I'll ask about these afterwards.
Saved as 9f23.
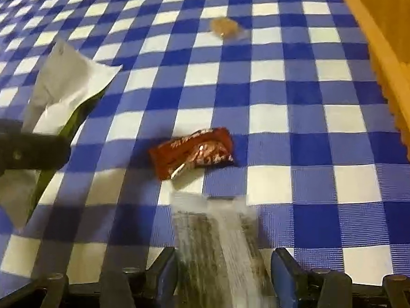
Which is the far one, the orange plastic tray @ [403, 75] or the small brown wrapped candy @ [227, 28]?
small brown wrapped candy
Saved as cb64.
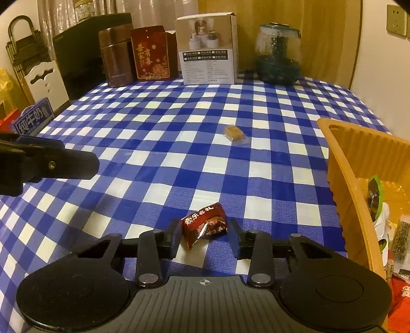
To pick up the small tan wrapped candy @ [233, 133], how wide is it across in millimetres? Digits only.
29
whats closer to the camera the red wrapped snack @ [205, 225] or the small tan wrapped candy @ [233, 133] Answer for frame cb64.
red wrapped snack
